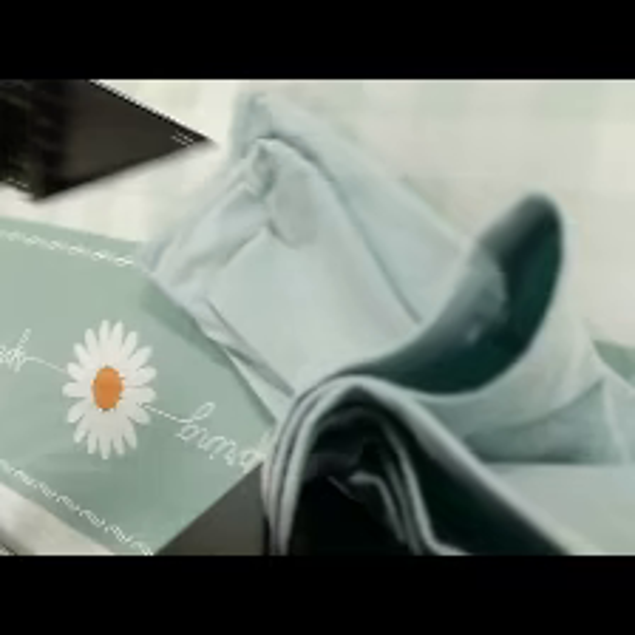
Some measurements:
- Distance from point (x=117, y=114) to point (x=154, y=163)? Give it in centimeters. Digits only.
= 6.9
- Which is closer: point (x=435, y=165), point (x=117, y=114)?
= point (x=435, y=165)
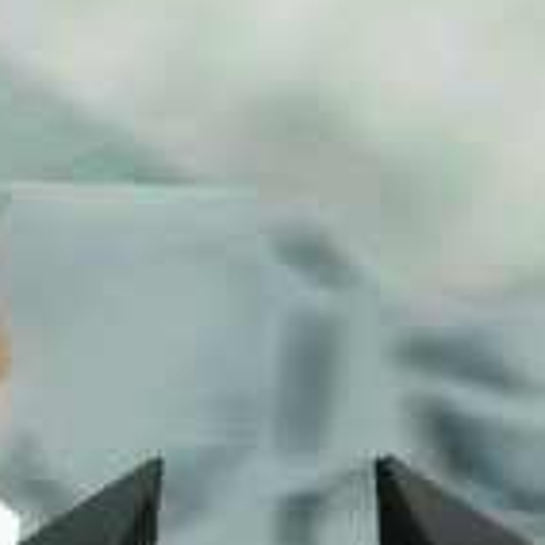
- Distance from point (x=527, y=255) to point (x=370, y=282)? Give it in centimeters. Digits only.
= 7.1
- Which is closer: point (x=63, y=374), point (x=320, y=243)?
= point (x=320, y=243)
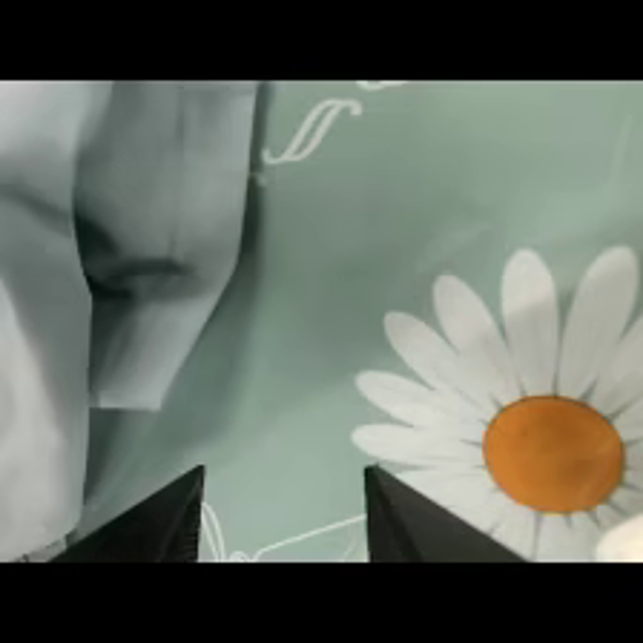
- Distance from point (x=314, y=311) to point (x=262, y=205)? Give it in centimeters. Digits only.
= 3.8
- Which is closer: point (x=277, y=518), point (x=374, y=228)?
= point (x=374, y=228)
